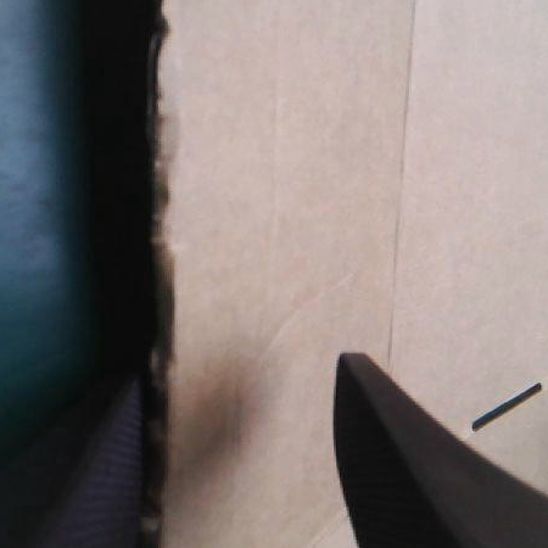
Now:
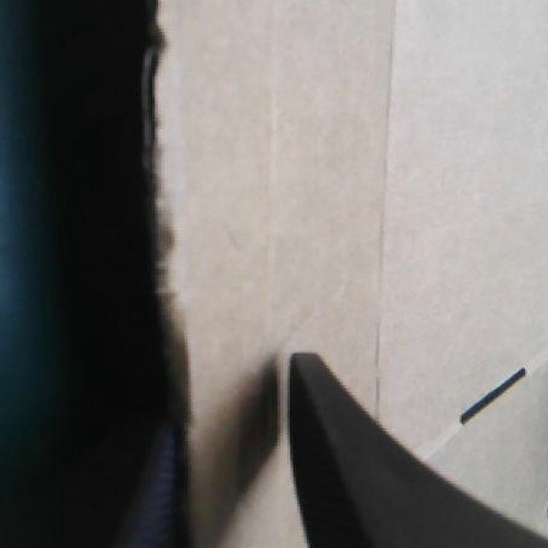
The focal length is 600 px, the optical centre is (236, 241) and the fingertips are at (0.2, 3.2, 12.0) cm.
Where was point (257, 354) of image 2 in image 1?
[256, 321]
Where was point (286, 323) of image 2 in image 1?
[289, 297]
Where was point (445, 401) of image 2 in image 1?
[457, 405]
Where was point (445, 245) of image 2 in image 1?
[461, 250]
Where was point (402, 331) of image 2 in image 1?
[415, 330]
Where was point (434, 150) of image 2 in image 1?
[451, 157]
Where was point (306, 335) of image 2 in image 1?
[310, 314]
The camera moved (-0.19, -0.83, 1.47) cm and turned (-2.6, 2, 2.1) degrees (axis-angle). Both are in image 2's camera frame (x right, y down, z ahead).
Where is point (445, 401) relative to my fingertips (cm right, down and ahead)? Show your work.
In image 1: (457, 405)
Lens distortion: small
With the camera's turn undone = (457, 405) rotated by (2.6, -2, -2.1) degrees = (436, 367)
Parallax in y = 367 - 401 = -34 px
Pixels from centre = 367 - 241 = 126 px
Depth = (focal length × move down - pixels from centre × move ahead) / parallax = (600 × (-0.83) - 126 × 1.47) / (-34) = (-498 - 185.22) / (-34) = -683.22 / (-34) = 20.1 cm
Right of the camera = (x - centre x) × depth / focal length = (445 - 236) × 20.1 / 600 = 7.0 cm
Down from the camera = (y - centre y) × depth / focal length = (401 - 241) × 20.1 / 600 = 5.4 cm
Offset = (right, down, depth) - fingertips = (7.0, 5.4, 20.1) - (0.2, 3.2, 12.0) = (6.8, 2.2, 8.1) cm
Between the fingers? no
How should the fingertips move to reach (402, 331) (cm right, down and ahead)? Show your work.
In image 1: (415, 330)
Lens distortion: small
With the camera's turn undone = (415, 330) rotated by (2.6, -2, -2.1) degrees = (394, 295)
Parallax in y = 295 - 331 = -36 px
Pixels from centre = 295 - 241 = 54 px
Depth = (focal length × move down - pixels from centre × move ahead) / parallax = (600 × (-0.83) - 54 × 1.47) / (-36) = (-498 - 79.38) / (-36) = -577.38 / (-36) = 16.0 cm
Right of the camera = (x - centre x) × depth / focal length = (402 - 236) × 16.0 / 600 = 4.4 cm
Down from the camera = (y - centre y) × depth / focal length = (331 - 241) × 16.0 / 600 = 2.4 cm
Offset = (right, down, depth) - fingertips = (4.4, 2.4, 16.0) - (0.2, 3.2, 12.0) = (4.2, -0.8, 4.0) cm
Between the fingers? no
